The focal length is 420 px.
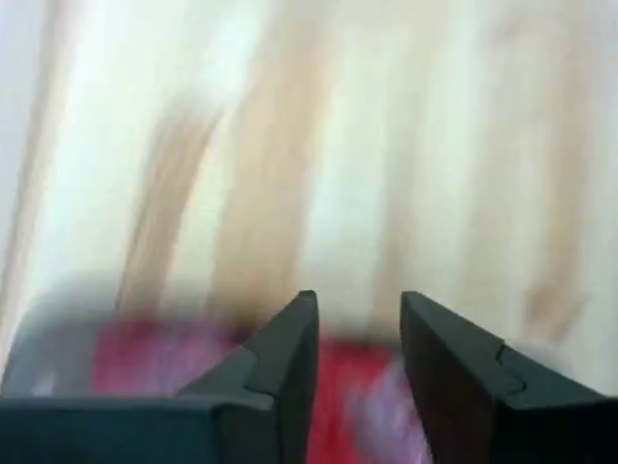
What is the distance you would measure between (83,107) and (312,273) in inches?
5.63

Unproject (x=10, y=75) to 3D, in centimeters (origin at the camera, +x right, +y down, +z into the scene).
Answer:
(-14.6, -7.7, 20.8)

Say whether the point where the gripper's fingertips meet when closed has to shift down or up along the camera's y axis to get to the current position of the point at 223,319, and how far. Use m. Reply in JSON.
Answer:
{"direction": "down", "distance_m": 0.025}

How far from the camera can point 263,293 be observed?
22.0cm

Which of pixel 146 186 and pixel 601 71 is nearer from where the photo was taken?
pixel 146 186

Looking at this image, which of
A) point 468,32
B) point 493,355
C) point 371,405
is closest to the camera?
point 493,355

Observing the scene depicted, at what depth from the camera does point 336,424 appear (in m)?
0.201

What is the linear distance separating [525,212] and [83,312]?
24.5 centimetres

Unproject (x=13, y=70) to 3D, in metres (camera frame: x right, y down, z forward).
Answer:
(-0.145, -0.079, 0.208)

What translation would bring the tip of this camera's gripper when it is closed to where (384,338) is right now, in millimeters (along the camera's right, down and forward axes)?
(27, 38, 117)

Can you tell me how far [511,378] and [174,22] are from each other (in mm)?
226

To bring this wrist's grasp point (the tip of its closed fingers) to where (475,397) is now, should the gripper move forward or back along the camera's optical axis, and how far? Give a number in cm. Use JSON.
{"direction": "back", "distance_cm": 4.5}

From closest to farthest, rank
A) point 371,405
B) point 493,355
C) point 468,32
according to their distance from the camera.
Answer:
point 493,355 < point 371,405 < point 468,32

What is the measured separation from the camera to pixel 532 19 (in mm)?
237

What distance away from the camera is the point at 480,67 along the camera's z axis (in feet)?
0.767

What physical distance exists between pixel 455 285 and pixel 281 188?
111 millimetres

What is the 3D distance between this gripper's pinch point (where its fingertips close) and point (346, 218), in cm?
12.0

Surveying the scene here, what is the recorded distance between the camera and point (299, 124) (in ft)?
0.731

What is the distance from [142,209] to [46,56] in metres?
0.088

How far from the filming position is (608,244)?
24.1cm

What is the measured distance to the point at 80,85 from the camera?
0.211 metres

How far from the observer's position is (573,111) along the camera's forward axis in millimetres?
240

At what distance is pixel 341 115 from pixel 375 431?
16.4 cm

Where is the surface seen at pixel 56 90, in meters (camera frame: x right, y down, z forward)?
(-0.125, -0.070, 0.210)

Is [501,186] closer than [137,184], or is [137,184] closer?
[137,184]

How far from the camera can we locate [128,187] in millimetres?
213

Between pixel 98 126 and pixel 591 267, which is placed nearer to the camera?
pixel 98 126
